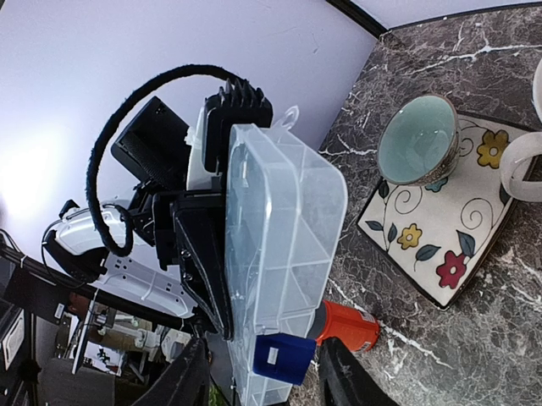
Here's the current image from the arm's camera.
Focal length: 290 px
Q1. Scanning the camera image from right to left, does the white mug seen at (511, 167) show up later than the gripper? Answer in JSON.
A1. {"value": "no"}

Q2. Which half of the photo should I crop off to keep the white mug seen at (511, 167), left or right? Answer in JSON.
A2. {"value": "left"}

